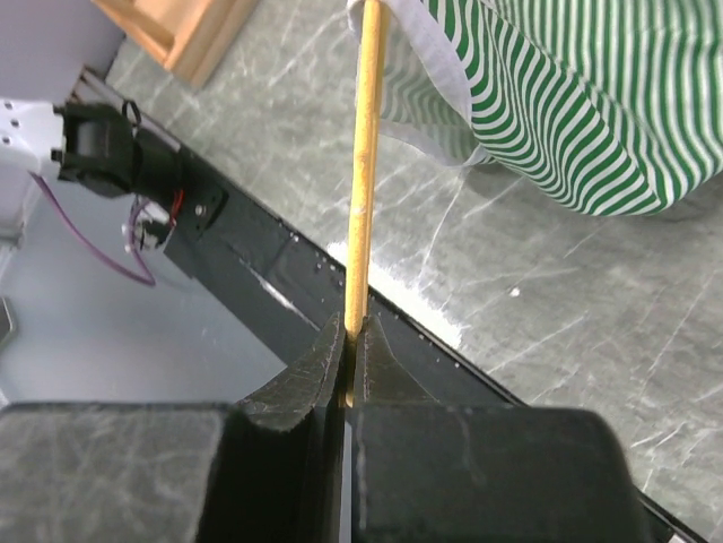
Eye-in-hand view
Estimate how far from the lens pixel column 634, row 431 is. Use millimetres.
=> From the viewpoint of this photo, pixel column 634, row 431 is 336 millimeters away.
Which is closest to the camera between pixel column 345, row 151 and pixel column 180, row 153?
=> Between pixel column 345, row 151 and pixel column 180, row 153, the lens is nearest to pixel column 345, row 151.
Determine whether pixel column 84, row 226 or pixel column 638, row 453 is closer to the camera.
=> Comparing pixel column 84, row 226 with pixel column 638, row 453, the nearer to the camera is pixel column 638, row 453.
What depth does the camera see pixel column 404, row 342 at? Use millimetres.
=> Along the camera's viewing axis, pixel column 404, row 342 is 420 millimeters out.
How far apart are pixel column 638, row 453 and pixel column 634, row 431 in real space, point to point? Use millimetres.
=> The vector from pixel column 638, row 453 to pixel column 634, row 431 has a length of 16 millimeters.
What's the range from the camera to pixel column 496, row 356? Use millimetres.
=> The z-distance from the camera to pixel column 496, row 356 is 385 millimeters.
